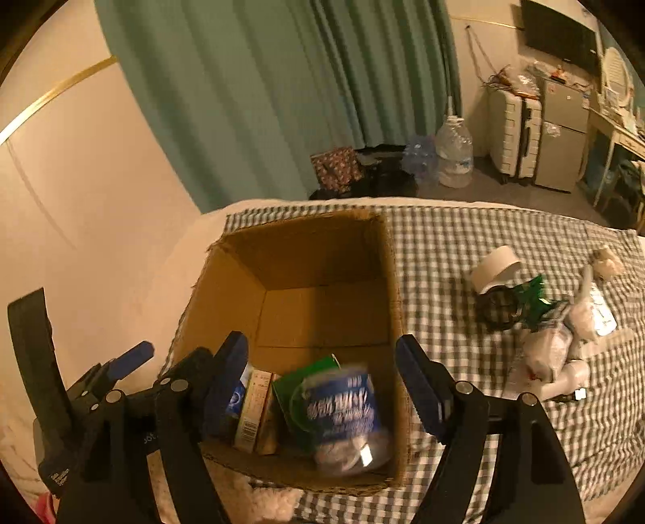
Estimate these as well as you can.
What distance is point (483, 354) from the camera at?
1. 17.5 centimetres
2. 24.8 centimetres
2
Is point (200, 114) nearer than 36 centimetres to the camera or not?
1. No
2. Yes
1
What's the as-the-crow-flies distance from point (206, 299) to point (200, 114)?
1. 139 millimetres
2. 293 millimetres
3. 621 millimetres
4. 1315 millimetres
3
